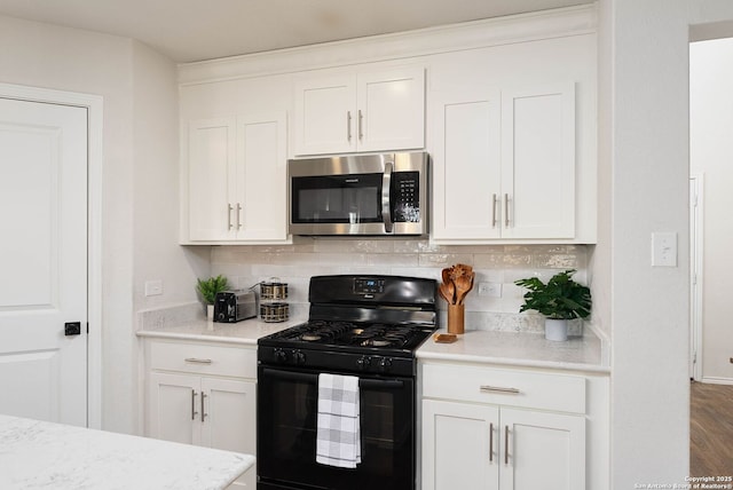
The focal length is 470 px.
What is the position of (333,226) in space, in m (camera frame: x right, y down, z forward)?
(-0.18, -0.10, 2.58)

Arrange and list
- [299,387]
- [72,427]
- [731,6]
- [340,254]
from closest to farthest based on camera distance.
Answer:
[72,427]
[731,6]
[299,387]
[340,254]

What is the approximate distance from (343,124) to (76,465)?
2018 millimetres

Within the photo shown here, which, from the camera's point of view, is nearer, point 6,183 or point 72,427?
point 72,427

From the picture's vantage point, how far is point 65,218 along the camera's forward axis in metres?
2.44

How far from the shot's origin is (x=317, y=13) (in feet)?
7.60

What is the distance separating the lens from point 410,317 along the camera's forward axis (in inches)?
105

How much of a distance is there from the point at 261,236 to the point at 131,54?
1.21m

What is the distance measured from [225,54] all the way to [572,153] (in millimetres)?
2015

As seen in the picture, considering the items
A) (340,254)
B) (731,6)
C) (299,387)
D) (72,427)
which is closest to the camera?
(72,427)

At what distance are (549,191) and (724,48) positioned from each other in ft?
12.9

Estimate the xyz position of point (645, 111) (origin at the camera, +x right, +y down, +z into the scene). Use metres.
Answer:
(1.06, -0.51, 1.80)

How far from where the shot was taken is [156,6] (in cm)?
225

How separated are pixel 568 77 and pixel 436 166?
740mm

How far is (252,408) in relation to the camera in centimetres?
240

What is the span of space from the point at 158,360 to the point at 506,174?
2100 mm

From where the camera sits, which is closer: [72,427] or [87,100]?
[72,427]

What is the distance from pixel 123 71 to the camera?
2.56m

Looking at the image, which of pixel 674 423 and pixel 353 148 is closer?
pixel 674 423

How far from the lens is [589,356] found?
2.00m

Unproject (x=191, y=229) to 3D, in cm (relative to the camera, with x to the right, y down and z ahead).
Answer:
(-108, -10, 291)

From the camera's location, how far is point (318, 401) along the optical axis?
85.7 inches

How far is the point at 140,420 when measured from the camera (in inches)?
102
